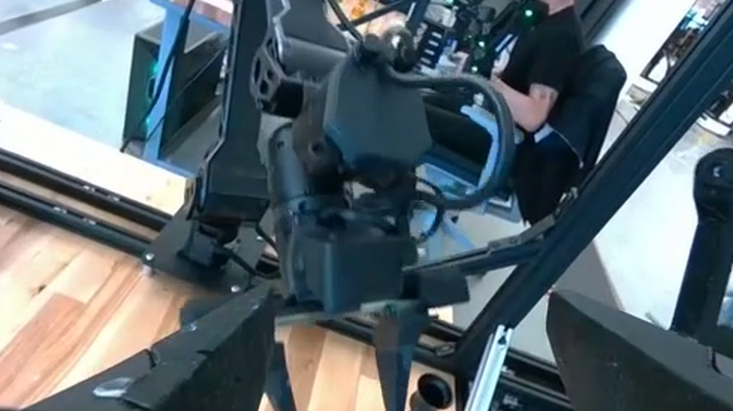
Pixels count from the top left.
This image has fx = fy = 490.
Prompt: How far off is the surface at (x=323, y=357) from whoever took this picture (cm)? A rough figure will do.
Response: roughly 58cm

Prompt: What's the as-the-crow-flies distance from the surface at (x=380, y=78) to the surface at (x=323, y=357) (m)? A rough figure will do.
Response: roughly 0.40m

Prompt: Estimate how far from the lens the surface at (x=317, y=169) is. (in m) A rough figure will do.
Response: roughly 0.29m

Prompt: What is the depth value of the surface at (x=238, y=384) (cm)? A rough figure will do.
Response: roughly 9cm

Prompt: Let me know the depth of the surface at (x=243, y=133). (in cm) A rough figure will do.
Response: roughly 53cm

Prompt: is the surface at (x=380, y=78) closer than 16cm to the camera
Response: nope

